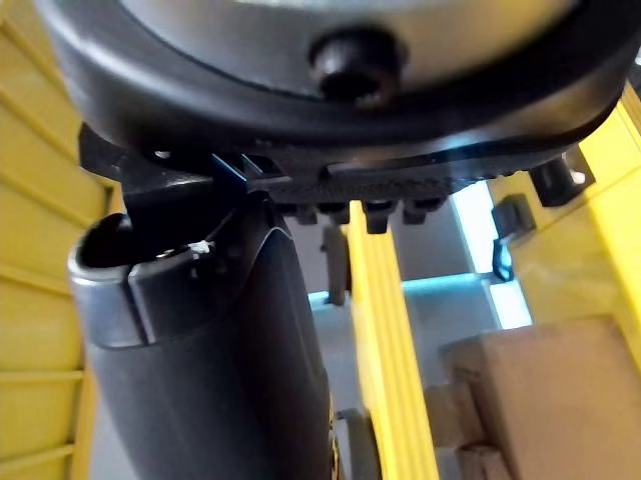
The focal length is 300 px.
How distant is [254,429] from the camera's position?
6.6 cm

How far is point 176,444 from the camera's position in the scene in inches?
2.45

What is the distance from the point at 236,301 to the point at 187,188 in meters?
0.026

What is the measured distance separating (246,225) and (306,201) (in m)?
0.025

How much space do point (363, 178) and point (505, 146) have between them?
3.1 centimetres

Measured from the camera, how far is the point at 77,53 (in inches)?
2.07

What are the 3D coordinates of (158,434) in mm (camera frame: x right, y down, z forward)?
(-33, 38, 61)

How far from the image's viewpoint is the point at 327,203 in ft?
0.324

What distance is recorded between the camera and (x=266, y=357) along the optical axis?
2.67 inches

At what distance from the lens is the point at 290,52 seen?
2.05 inches

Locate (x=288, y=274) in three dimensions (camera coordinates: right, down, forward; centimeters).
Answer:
(-1.0, 0.8, 8.1)

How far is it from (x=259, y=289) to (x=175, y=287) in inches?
0.71

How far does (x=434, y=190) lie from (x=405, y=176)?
0.010 metres

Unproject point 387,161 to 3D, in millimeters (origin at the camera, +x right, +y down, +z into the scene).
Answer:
(13, -18, 66)

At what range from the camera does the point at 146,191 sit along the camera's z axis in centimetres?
6.4

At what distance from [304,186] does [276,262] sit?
2.2 cm

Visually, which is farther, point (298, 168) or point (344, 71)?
point (298, 168)

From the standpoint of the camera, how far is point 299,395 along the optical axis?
0.077 m

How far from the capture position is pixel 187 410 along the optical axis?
0.060 metres
